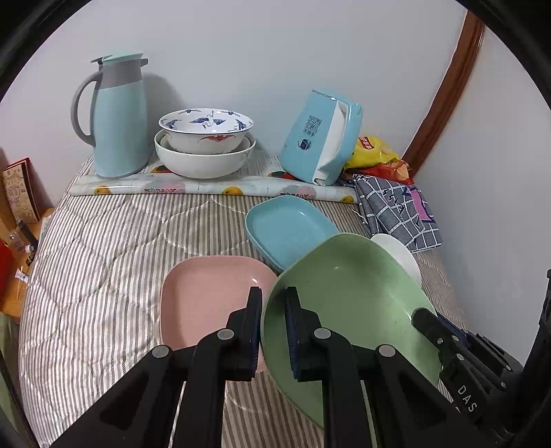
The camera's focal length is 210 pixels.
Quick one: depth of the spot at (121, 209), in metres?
0.287 metres
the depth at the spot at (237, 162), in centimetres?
33.9 centimetres
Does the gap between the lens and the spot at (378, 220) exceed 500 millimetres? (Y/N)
N
